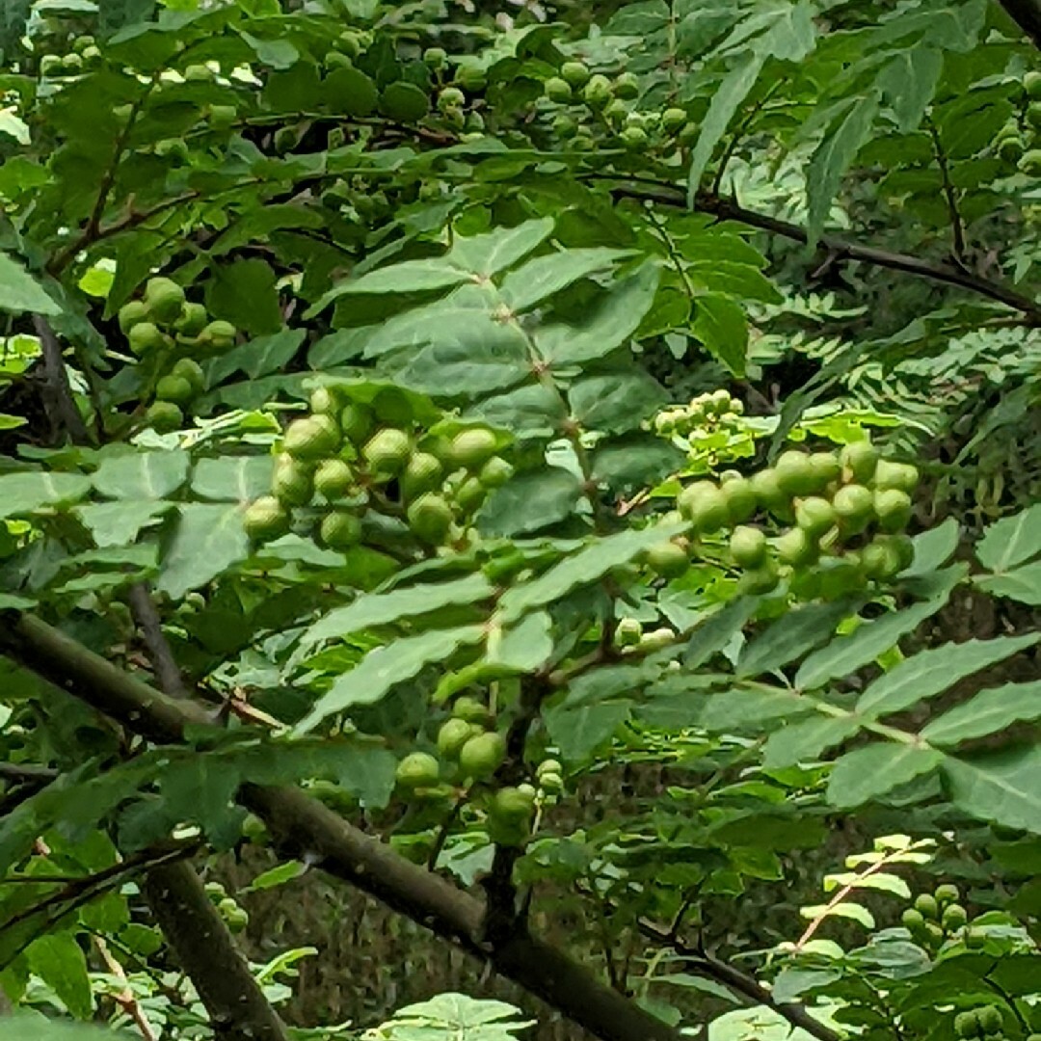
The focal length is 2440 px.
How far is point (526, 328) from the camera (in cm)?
32.3
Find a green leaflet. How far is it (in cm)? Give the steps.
Location: (395, 608)
Opposite edges: (300, 639), (490, 583)
Size in the image = √((490 - 300)² + (639 - 583)²) = 198 px
Real size ≈ 2.2 cm
Distance = focal length × real size / size in the image = 2440 × 2.2 / 198 = 27.1 cm
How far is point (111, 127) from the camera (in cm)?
39.6
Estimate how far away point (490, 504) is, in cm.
30.0
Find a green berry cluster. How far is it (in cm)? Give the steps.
Location: (376, 472)
Opposite edges: (249, 506), (509, 465)
Size in the image = √((509 - 249)² + (506 - 465)²) = 263 px
Real size ≈ 3.2 cm
Distance = focal length × real size / size in the image = 2440 × 3.2 / 263 = 29.7 cm
